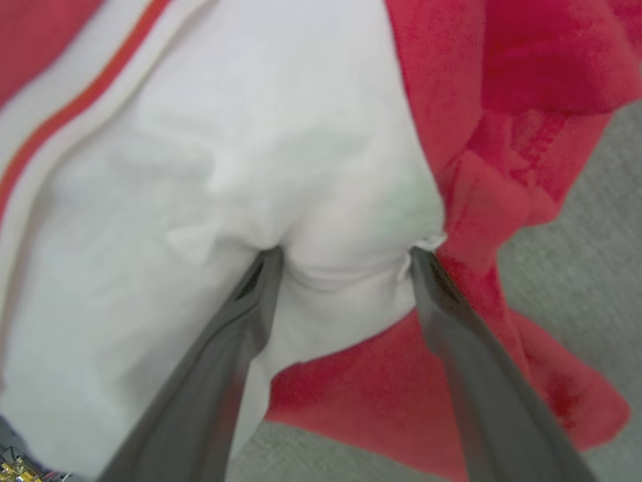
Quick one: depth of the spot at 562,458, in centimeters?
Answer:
Depth: 4.9 cm.
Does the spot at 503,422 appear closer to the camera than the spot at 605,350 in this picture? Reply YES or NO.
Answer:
YES
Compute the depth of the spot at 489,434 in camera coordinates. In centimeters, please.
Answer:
The camera is 5.7 cm from the spot at 489,434.
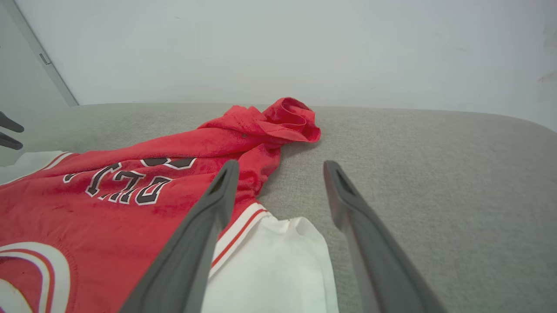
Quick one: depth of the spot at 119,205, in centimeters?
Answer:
Depth: 20.5 cm.
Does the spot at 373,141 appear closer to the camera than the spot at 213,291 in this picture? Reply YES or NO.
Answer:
NO
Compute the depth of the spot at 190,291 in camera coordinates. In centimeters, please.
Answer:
The camera is 5.8 cm from the spot at 190,291.
